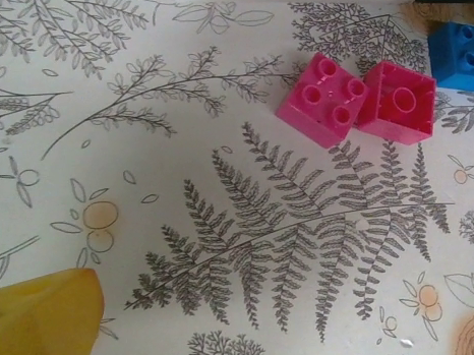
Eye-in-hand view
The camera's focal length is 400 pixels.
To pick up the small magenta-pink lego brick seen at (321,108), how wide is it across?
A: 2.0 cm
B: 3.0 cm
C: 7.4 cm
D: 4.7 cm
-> B: 3.0 cm
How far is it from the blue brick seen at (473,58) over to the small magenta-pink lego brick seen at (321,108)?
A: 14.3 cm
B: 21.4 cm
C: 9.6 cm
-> C: 9.6 cm
